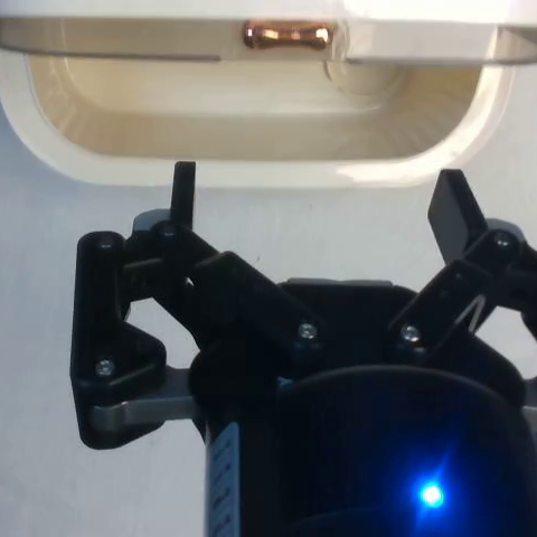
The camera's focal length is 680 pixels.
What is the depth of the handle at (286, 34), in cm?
33.2
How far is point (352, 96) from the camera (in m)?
0.599
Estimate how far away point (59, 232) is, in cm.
65.2
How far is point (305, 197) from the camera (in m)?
0.642
